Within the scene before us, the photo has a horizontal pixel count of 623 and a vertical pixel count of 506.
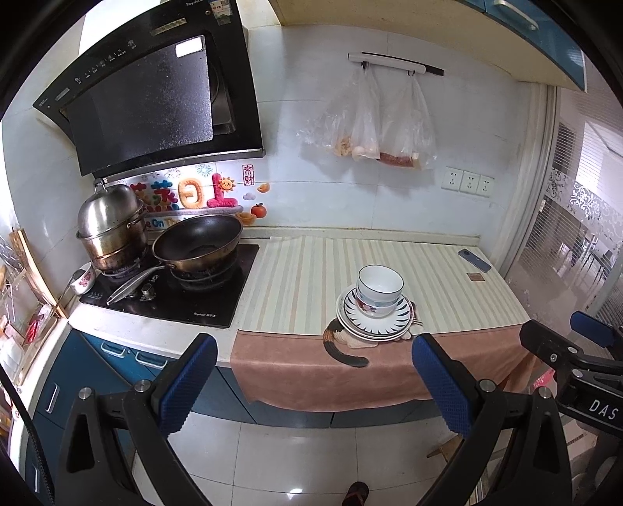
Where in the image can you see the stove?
(171, 288)

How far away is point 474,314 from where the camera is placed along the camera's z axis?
61.8cm

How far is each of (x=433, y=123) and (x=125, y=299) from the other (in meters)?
1.235

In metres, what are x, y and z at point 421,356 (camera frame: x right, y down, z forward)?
(0.051, 0.044, 0.100)

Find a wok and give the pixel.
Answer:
(199,243)

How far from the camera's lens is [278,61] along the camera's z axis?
0.547 meters

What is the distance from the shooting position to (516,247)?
75.4 cm

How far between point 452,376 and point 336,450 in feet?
3.924

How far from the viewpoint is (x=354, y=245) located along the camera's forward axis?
911 mm

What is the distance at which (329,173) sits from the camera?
799 mm

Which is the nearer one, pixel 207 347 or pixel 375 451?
pixel 207 347

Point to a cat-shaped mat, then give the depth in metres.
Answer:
[335,351], 0.538 metres

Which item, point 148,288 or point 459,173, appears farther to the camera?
point 459,173

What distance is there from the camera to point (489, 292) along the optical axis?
2.277 ft

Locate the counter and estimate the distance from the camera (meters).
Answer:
(389,257), 0.852 meters

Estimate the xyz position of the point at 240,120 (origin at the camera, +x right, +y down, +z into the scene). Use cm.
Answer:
(-21.6, -42.5, 58.6)

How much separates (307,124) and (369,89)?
228mm

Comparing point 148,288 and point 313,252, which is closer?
point 148,288

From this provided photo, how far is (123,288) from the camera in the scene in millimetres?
441

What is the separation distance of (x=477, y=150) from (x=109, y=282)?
153.4 centimetres

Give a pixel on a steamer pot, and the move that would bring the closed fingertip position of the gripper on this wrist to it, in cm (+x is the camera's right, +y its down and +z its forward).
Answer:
[111, 230], offset (-67.0, -15.0, 43.9)

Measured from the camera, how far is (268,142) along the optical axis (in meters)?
0.730
